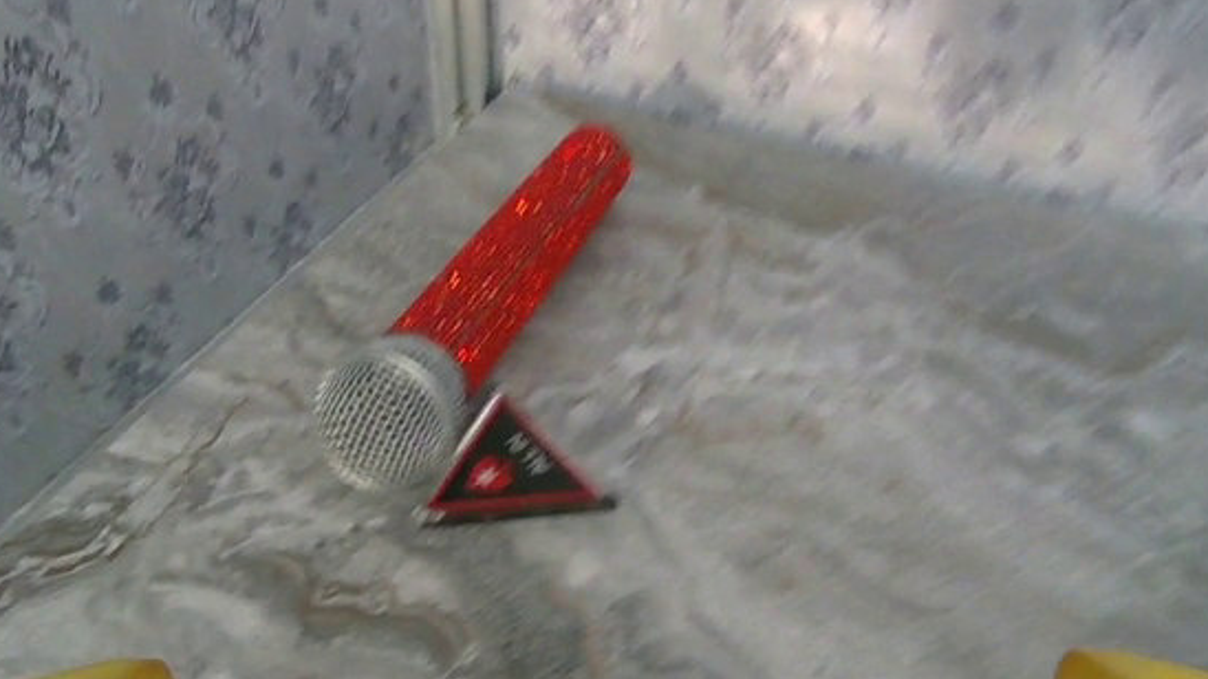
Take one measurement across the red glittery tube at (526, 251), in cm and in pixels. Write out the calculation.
True span ~ 3.8 cm
Edges: (487, 222), (559, 276)
Span in pixels = sqrt((559 - 487)**2 + (276 - 222)**2) = 90 px
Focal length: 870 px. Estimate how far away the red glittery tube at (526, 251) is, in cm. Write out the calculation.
Depth = focal length * true span / span in pixels = 870 * 3.8 / 90 = 36.7 cm
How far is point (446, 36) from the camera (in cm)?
55.1
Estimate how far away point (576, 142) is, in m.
0.422
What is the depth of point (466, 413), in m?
0.326
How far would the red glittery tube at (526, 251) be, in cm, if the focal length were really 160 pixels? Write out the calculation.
Depth = focal length * true span / span in pixels = 160 * 3.8 / 90 = 6.8 cm
